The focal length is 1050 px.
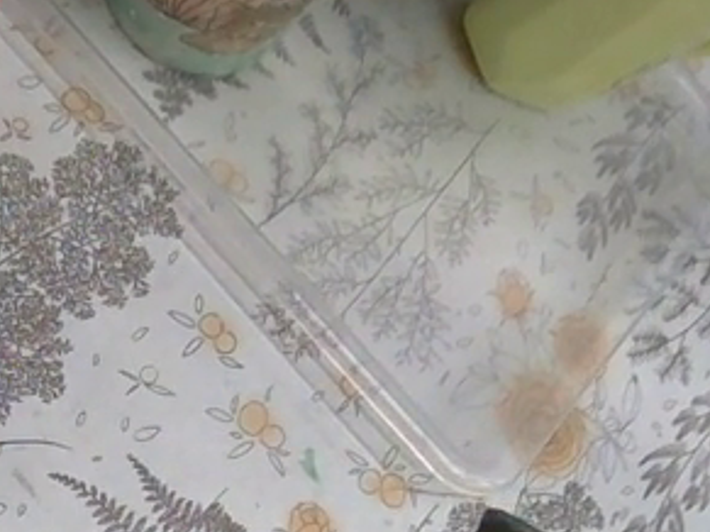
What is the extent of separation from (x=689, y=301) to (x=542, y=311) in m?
0.083

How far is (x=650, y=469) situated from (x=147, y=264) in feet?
0.756

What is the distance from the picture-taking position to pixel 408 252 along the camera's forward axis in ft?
1.423

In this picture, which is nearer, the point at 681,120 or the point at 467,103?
the point at 467,103

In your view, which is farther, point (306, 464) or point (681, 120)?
point (681, 120)

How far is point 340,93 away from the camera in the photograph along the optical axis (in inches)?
17.43

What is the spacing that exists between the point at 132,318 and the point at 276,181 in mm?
84

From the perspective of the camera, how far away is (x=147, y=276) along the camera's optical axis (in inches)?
14.66

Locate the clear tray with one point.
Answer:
(240, 281)

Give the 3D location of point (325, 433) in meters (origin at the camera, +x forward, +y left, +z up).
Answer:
(0.387, 0.012, -0.062)

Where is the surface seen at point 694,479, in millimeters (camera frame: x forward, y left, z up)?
(468, -142, -92)

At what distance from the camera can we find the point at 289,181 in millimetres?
416

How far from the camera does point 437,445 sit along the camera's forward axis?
40.9cm

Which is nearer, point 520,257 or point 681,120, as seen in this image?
point 520,257

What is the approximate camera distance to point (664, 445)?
466mm

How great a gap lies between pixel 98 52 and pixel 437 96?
0.150 m

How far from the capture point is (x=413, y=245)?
0.436 m

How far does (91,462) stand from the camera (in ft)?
1.110
